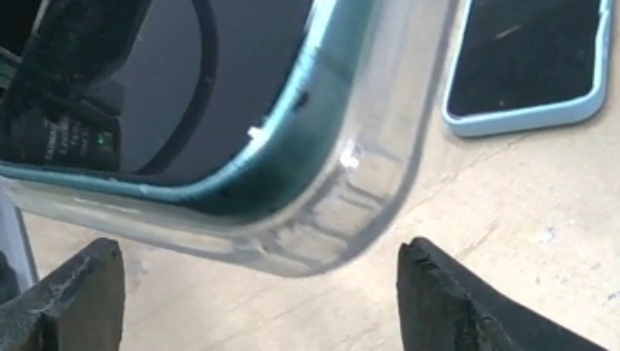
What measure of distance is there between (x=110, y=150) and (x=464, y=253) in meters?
0.264

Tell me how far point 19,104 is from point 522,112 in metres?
0.281

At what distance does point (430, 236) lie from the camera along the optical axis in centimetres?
34.4

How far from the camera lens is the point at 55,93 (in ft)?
0.326

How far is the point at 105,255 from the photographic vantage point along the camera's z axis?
0.132 m

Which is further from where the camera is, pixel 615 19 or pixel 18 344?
pixel 615 19

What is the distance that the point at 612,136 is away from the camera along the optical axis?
0.331m

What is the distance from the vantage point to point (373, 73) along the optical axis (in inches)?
2.57

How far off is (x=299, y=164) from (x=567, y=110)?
0.993 feet

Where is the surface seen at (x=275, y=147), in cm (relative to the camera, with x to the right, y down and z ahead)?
(-0.3, -0.2, 6.3)

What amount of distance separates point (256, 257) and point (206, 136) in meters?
0.012

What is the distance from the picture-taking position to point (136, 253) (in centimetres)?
44.6

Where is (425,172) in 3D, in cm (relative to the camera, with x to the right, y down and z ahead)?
(5.6, -0.1, 37.1)

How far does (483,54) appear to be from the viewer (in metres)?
0.390

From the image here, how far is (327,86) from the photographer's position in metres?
0.063

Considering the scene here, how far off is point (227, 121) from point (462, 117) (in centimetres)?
30.9

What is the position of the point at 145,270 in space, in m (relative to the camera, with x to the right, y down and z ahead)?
(-0.097, 0.056, 0.430)

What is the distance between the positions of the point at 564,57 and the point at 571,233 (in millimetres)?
95

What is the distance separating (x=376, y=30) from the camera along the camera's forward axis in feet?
0.215
